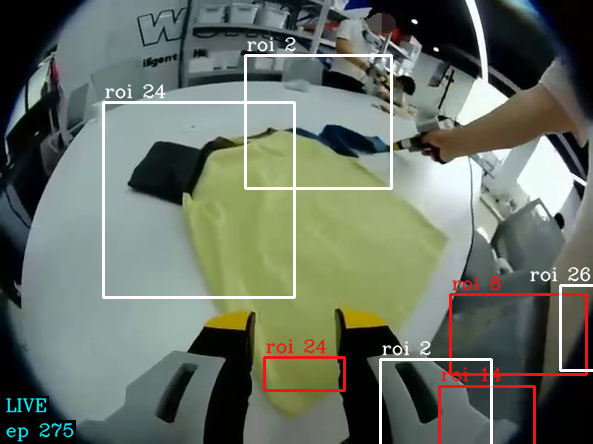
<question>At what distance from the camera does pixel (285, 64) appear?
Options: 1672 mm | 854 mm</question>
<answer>1672 mm</answer>
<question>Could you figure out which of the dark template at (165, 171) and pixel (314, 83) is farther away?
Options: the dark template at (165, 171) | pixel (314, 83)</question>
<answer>pixel (314, 83)</answer>
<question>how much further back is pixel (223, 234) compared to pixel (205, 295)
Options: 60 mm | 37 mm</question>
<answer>37 mm</answer>
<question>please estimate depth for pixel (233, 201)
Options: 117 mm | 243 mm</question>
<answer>243 mm</answer>
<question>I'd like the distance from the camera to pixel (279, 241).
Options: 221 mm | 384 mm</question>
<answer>221 mm</answer>
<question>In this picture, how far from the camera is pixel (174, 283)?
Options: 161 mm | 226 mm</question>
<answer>161 mm</answer>
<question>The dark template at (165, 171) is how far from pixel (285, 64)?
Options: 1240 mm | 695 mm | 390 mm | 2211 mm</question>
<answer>2211 mm</answer>
